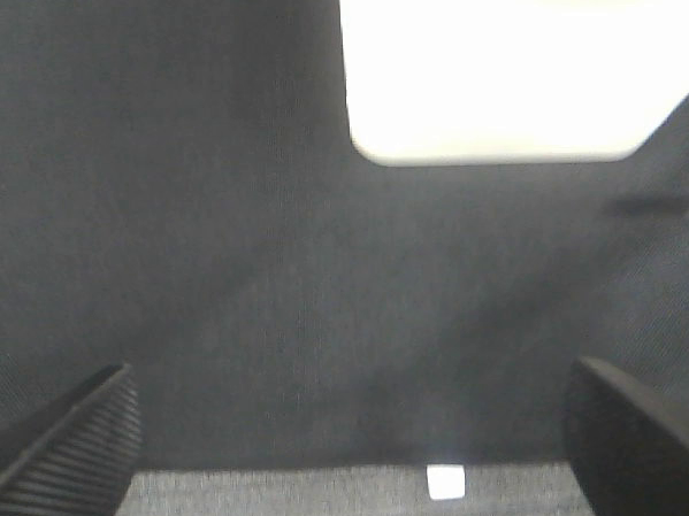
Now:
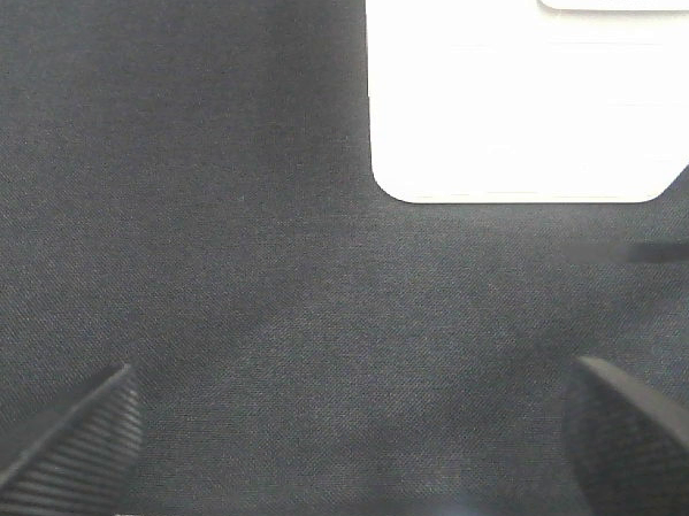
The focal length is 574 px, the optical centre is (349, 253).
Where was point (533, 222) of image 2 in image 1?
[509, 180]
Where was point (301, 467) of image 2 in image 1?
[286, 423]
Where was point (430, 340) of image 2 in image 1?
[409, 299]
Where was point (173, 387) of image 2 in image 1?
[157, 351]
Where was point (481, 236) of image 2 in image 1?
[458, 194]
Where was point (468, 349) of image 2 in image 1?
[446, 307]
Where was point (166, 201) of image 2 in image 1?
[141, 165]
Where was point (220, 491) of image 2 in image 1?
[207, 449]
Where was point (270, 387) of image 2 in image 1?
[253, 349]
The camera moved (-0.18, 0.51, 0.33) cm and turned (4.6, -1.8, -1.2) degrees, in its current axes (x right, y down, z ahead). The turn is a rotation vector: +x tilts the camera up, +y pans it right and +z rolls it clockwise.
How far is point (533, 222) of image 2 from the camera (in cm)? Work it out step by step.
In image 1: (509, 180)
Lens distortion: small
Without the rotation = (509, 180) rotated by (-4.6, 1.8, 1.2) degrees = (528, 230)
Shift in y = 230 - 222 = 8 px, too small to triangulate
Depth: about 40.0 cm
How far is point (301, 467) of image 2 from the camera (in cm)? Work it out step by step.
In image 1: (286, 423)
Lens distortion: small
Without the rotation = (286, 423) rotated by (-4.6, 1.8, 1.2) degrees = (299, 473)
Shift in y = 473 - 467 = 6 px, too small to triangulate
Depth: about 31.3 cm
